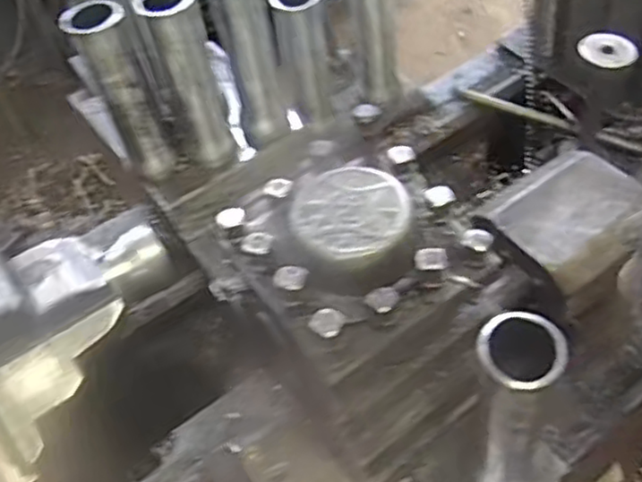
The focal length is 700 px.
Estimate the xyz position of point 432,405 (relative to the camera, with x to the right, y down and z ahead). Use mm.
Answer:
(91, 130, 570)

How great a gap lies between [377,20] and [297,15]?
0.108 meters

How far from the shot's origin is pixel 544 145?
0.881 meters

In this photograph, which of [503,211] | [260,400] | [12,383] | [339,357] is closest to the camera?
[339,357]

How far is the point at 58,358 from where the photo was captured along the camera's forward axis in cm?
54.5

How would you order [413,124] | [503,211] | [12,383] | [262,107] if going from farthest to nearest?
[413,124] → [262,107] → [503,211] → [12,383]

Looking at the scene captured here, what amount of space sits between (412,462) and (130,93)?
1.382 feet

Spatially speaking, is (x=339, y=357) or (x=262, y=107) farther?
(x=262, y=107)

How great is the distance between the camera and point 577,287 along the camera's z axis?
0.572m

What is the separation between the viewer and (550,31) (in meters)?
0.859

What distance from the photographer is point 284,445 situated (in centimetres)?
61.6

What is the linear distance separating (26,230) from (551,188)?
153.3cm

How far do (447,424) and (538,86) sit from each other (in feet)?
1.645

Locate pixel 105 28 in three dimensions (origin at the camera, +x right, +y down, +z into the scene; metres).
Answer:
(-0.190, -0.188, 0.614)

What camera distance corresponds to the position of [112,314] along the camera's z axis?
55.4 cm

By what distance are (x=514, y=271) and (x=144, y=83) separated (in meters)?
0.386

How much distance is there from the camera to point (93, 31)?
612mm

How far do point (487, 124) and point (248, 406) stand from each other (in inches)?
19.89

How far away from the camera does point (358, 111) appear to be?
53.3 cm

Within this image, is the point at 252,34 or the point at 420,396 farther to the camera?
the point at 252,34

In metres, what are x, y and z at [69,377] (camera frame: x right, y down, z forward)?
(-0.185, 0.099, 0.546)

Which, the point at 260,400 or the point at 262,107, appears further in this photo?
the point at 262,107

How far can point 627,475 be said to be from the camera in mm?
1364
